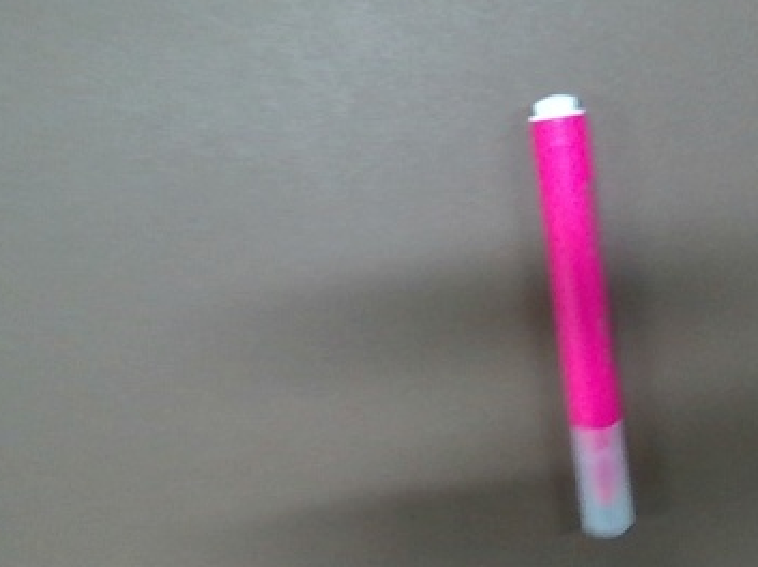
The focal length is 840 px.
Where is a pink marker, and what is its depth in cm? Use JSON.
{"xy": [578, 310], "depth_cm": 24.5}
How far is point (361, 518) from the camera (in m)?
0.272
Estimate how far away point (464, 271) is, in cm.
25.4
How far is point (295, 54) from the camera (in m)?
0.239
